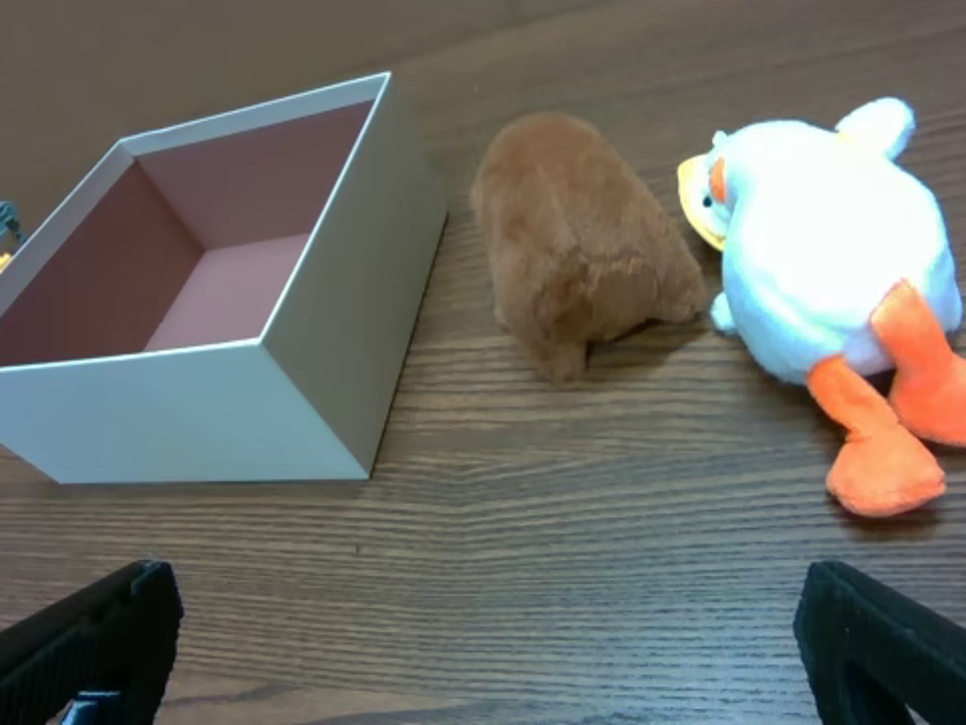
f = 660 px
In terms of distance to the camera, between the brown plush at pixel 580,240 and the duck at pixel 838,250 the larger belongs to the brown plush.
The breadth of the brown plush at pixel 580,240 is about 7 centimetres.
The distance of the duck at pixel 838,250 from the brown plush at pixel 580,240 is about 9 centimetres.
